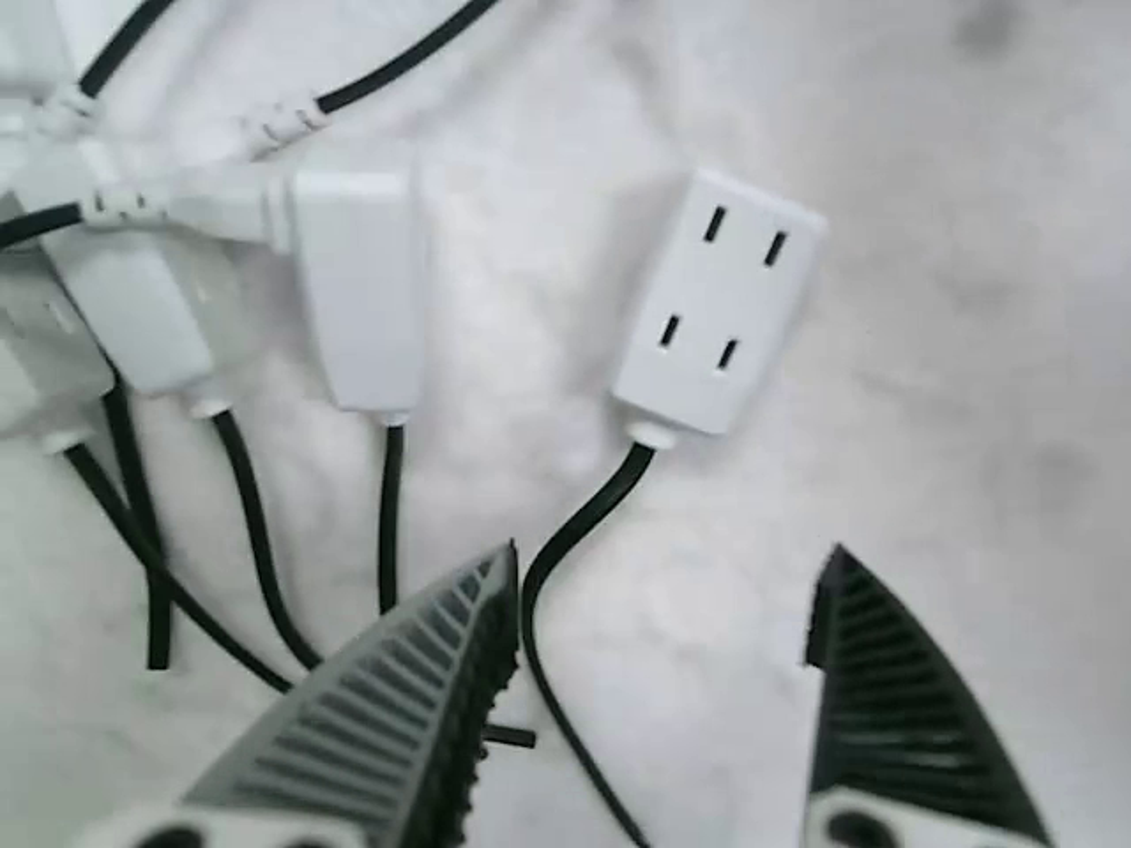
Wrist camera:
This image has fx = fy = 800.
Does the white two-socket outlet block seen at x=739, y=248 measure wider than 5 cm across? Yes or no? No.
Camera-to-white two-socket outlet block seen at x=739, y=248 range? The white two-socket outlet block seen at x=739, y=248 appears at a camera distance of 14.9 cm.
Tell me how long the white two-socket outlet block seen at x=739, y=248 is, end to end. In the real world, the longest dimension of the white two-socket outlet block seen at x=739, y=248 is about 4.7 cm.
